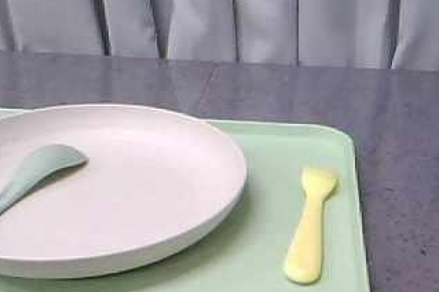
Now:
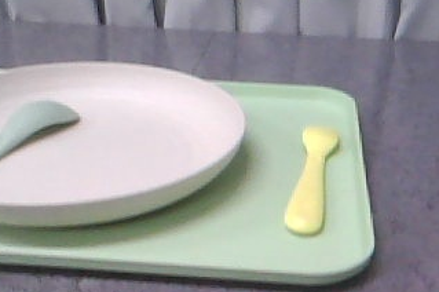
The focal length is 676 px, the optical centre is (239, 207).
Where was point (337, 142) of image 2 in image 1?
[335, 184]
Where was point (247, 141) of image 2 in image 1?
[248, 183]
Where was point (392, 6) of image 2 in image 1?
[389, 36]
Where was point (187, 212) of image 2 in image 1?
[192, 261]
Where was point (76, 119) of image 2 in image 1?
[84, 162]
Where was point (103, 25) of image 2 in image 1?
[108, 56]
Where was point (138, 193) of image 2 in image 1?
[145, 249]
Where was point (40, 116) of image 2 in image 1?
[50, 160]
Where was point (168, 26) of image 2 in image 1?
[171, 57]
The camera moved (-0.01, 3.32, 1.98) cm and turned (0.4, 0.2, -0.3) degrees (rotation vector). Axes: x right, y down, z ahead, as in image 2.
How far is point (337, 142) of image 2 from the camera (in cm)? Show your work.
Match in image 1: (335, 184)
Lens distortion: small
With the camera's turn undone = (335, 184) rotated by (-0.4, -0.2, 0.3) degrees = (333, 189)
Shift in y = 189 - 142 = 47 px
Pixels from centre = 189 - 207 = -18 px
Depth = (focal length * move down - pixels from centre * move ahead) / shift = (676 * 3.32 - (-18) * 1.98) / 47 = (2244.32 - (-35.64)) / 47 = 2279.96 / 47 = 48.5 cm
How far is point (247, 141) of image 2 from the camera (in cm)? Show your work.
Match in image 1: (248, 183)
Lens distortion: small
With the camera's turn undone = (248, 183) rotated by (-0.4, -0.2, 0.3) degrees = (246, 188)
Shift in y = 188 - 141 = 47 px
Pixels from centre = 188 - 207 = -19 px
Depth = (focal length * move down - pixels from centre * move ahead) / shift = (676 * 3.32 - (-19) * 1.98) / 47 = (2244.32 - (-37.62)) / 47 = 2281.94 / 47 = 48.6 cm
